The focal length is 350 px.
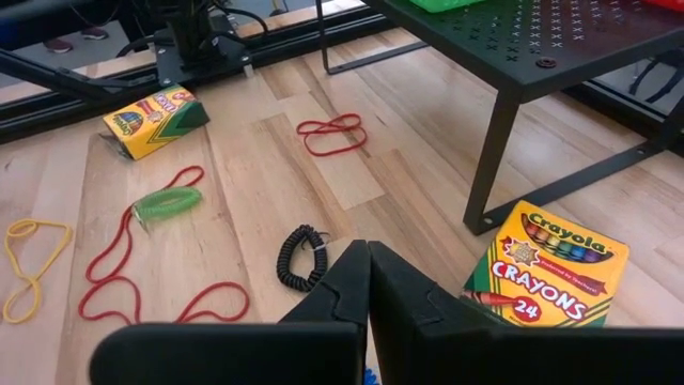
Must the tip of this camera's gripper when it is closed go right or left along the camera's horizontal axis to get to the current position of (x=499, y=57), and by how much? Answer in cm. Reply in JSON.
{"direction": "right", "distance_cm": 7.8}

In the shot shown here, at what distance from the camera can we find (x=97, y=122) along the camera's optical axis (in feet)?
1.461

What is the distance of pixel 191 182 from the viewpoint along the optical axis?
348mm

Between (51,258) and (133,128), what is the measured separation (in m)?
0.154

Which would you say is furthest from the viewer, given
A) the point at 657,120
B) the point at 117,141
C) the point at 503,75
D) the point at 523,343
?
the point at 117,141

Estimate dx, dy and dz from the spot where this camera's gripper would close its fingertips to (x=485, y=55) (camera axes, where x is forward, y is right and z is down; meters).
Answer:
(0.083, 0.072, -0.097)

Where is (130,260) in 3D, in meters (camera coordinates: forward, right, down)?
(0.290, -0.175, 0.055)

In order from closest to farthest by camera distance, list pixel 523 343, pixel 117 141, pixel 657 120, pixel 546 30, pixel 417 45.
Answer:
pixel 523 343
pixel 546 30
pixel 657 120
pixel 117 141
pixel 417 45

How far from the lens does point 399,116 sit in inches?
15.38

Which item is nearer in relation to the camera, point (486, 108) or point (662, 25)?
point (662, 25)

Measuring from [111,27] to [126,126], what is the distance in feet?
1.491

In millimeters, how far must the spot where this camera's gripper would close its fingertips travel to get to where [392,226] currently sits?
182

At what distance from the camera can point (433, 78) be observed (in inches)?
17.27

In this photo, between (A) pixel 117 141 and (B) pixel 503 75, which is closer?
(B) pixel 503 75

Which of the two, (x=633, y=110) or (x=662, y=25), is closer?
(x=662, y=25)

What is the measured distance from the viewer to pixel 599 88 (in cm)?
35.6

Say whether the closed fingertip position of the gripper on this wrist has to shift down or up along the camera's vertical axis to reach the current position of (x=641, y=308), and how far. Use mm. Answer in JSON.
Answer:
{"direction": "down", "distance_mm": 55}

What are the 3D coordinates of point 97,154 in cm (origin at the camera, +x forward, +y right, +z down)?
(39.8, -27.9, -4.8)

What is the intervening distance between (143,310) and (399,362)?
249 millimetres

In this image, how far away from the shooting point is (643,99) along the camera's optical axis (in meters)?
0.334

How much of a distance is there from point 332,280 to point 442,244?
0.213 metres

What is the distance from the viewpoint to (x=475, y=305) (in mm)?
209

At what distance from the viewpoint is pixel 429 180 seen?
319 mm

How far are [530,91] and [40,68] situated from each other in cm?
51.5

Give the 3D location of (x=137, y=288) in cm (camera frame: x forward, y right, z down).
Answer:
(27.1, -15.9, 7.3)

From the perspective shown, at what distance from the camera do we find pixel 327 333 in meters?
0.035

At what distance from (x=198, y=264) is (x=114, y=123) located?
22.5 cm
